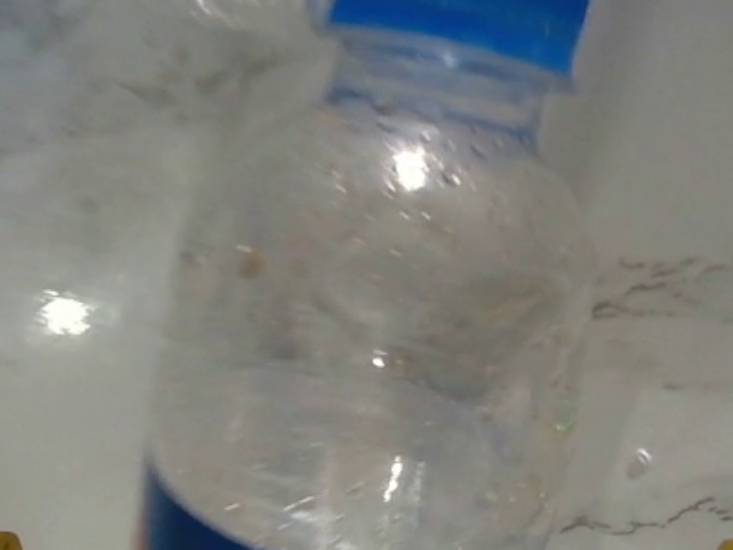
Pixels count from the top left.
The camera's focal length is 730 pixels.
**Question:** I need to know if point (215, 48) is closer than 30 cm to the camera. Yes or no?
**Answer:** yes

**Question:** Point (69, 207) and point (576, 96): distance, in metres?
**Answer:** 0.087

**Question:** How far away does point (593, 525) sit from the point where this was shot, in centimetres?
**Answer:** 13.5

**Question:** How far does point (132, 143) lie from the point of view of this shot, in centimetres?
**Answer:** 12.2

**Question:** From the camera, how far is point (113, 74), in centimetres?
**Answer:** 11.9

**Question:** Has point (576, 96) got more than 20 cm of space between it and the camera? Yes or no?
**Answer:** no

